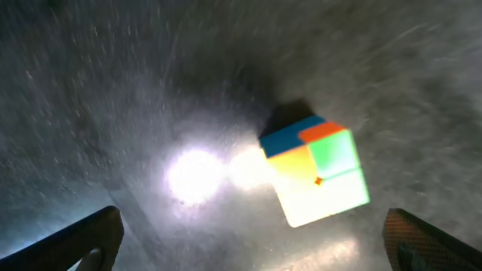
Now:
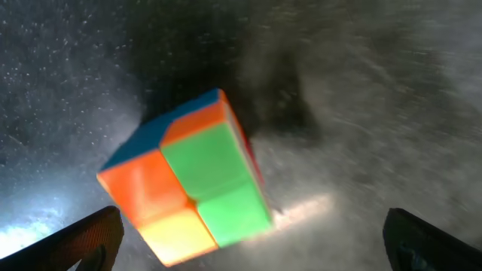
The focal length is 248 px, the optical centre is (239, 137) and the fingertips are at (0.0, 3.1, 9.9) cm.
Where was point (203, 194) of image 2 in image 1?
[327, 176]
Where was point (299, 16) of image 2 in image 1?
[370, 70]
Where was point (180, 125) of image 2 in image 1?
[312, 132]
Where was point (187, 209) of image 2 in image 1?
[315, 185]
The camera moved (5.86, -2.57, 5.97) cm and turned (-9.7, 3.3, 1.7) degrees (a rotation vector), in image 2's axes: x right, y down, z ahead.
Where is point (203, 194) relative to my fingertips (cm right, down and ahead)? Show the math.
Match in image 1: (327, 176)
Lens distortion: small
Corrected for the turn = (327, 176) rotated by (9.7, -3.3, -1.7) degrees = (311, 131)
Shift in x = 311 - 203 = 108 px
Pixels from centre = 311 - 239 = 72 px
Depth = (focal length × move right - pixels from centre × move ahead) / shift = (248 × 5.86 - 72 × 5.97) / 108 = (1453.28 - 429.84) / 108 = 1023.44 / 108 = 9.5 cm
Right of the camera = (x - centre x) × depth / focal length = (203 - 239) × 9.5 / 248 = -1.4 cm
Down from the camera = (y - centre y) × depth / focal length = (194 - 137) × 9.5 / 248 = 2.2 cm
Offset = (right, down, depth) - fingertips = (-1.4, 2.2, 9.5) - (0.0, 3.1, 9.9) = (-1.4, -0.9, -0.4) cm
Is that point where the fingertips would close? yes
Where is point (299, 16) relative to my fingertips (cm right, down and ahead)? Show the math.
Match in image 1: (370, 70)
Lens distortion: small
Corrected for the turn = (370, 70) rotated by (9.7, -3.3, -1.7) degrees = (357, 21)
Shift in x = 357 - 299 = 58 px
Pixels from centre = 357 - 239 = 118 px
Depth = (focal length × move right - pixels from centre × move ahead) / shift = (248 × 5.86 - 118 × 5.97) / 58 = (1453.28 - 704.46) / 58 = 748.82 / 58 = 12.9 cm
Right of the camera = (x - centre x) × depth / focal length = (299 - 239) × 12.9 / 248 = 3.1 cm
Down from the camera = (y - centre y) × depth / focal length = (16 - 137) × 12.9 / 248 = -6.3 cm
Offset = (right, down, depth) - fingertips = (3.1, -6.3, 12.9) - (0.0, 3.1, 9.9) = (3.1, -9.4, 3.0) cm
Is that point where the fingertips would close? no
